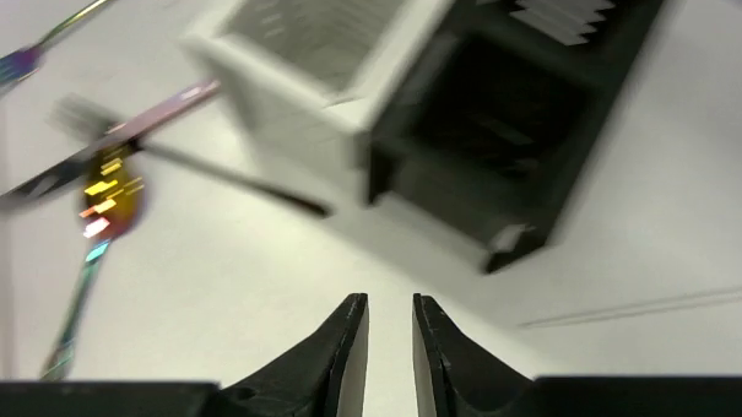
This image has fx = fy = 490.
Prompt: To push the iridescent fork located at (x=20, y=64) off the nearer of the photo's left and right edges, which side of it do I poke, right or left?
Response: right

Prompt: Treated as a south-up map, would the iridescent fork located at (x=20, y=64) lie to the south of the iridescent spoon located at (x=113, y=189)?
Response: yes

